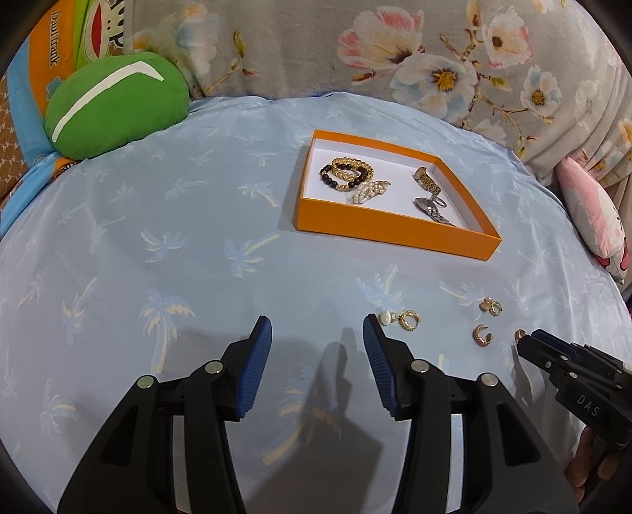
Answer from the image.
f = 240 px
How far does the camera sit from point (212, 192)? Reply in plain English.
Somewhere near 9.2 in.
So how far away from us is point (371, 235) in this picture? Reply in plain English.
About 8.1 in from the camera.
distance camera point (173, 353)
Reply in plain English.
Close to 4.6 in.
Compute the depth of point (337, 400) in camera coordinates. Reply in plain English.
4.5 in.
Looking at this photo, what's the depth of point (462, 321)? Reply in plain English.
Estimated at 6.3 in.
Find the real distance, not the image one, between point (371, 235) and point (462, 321). Reply in plain English.
~4.1 in
From the camera's point of view, is point (254, 248) more than 18 in away? Write 1 for yes and 0 for no.
0
